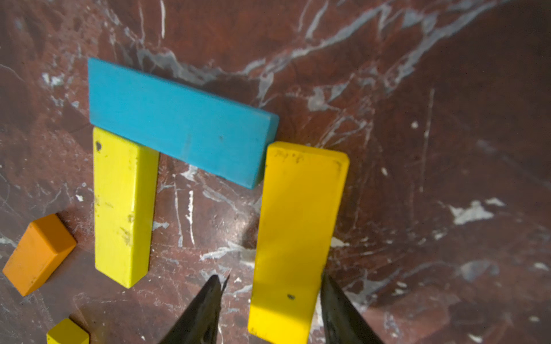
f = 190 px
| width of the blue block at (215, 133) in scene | 3 centimetres |
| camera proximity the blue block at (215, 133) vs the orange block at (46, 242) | the blue block |
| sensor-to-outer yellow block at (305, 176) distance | 7 centimetres |
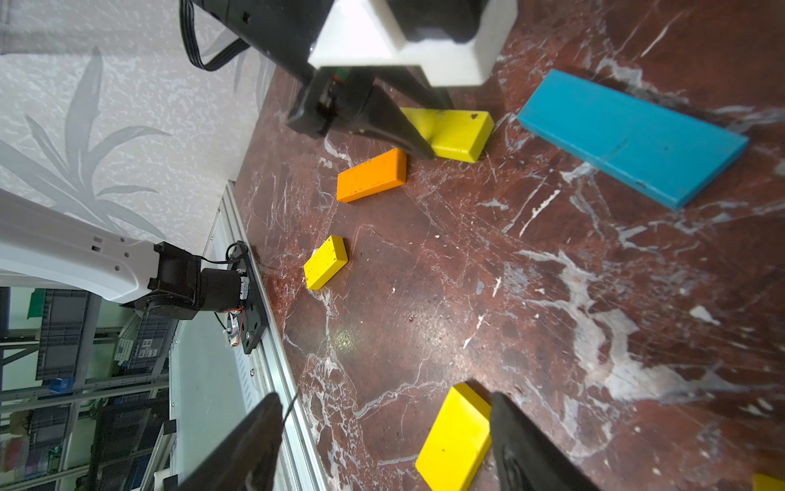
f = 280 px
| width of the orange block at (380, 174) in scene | 3 centimetres |
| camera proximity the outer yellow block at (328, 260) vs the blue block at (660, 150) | the blue block |
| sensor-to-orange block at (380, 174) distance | 25 centimetres |
